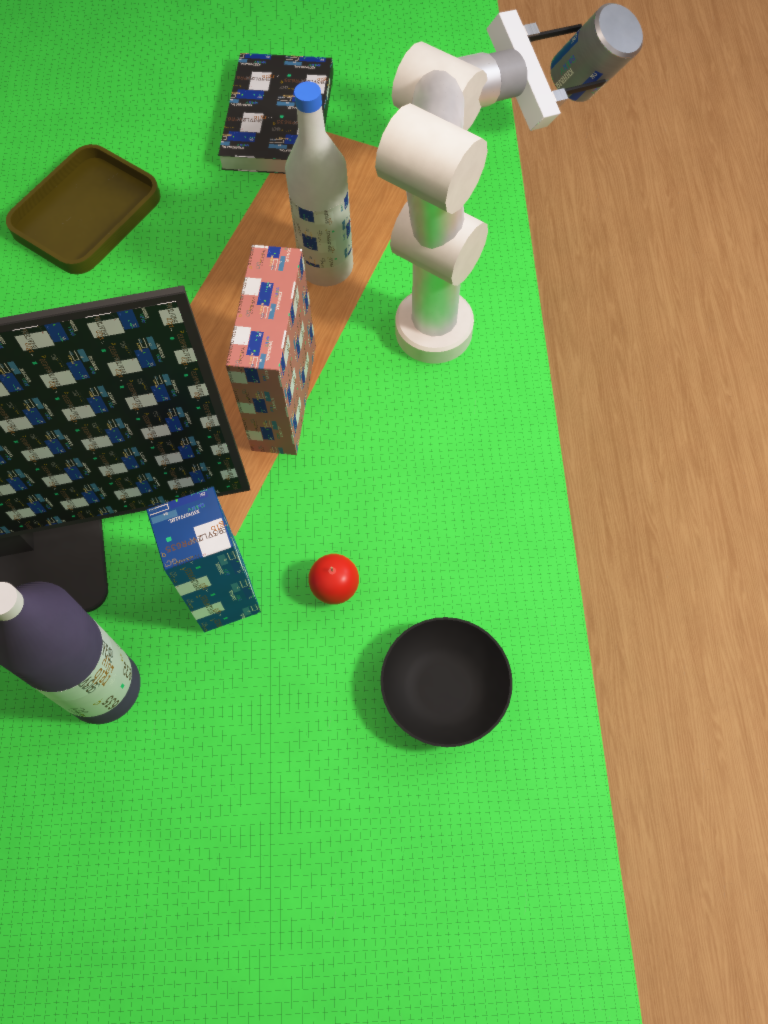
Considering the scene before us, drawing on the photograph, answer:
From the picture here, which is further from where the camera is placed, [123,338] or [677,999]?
[677,999]

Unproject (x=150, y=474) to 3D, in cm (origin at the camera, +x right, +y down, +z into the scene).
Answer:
(-25.3, -4.1, 103.2)

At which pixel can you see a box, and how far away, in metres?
[203,559], 0.946 metres

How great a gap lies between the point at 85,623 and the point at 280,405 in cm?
34.5

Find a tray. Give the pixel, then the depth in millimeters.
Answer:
(83, 208), 1390 millimeters

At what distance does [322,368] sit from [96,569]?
39.2cm

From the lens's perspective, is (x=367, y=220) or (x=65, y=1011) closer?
(x=65, y=1011)

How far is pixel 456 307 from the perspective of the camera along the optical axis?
121.9 cm

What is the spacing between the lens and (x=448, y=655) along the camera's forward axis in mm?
1106

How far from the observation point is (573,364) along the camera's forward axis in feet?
7.279

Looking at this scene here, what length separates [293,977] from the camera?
0.975 metres

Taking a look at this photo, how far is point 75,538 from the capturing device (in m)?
1.168

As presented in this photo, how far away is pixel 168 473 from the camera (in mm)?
1038

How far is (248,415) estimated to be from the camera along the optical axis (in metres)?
1.139

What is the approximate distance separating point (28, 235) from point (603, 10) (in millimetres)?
838

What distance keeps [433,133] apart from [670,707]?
4.333 ft

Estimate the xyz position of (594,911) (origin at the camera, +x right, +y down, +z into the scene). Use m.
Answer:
(0.220, 0.418, 0.996)

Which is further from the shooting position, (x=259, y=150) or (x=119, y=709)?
(x=259, y=150)

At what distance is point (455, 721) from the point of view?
107.4cm
